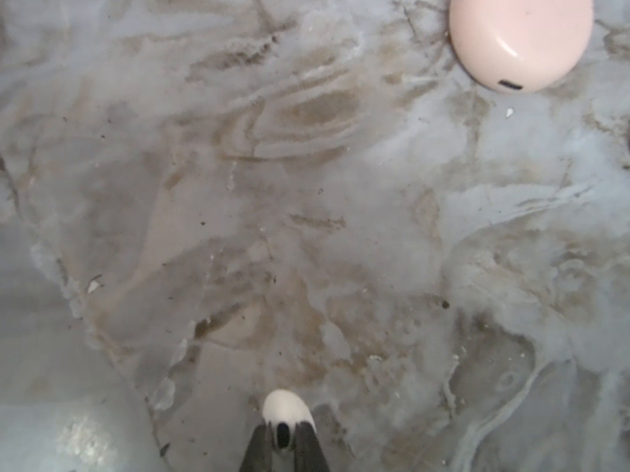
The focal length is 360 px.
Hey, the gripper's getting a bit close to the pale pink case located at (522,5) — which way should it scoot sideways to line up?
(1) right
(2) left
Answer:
(1) right
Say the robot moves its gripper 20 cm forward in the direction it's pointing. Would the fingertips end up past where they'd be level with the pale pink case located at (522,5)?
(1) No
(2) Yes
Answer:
(2) Yes
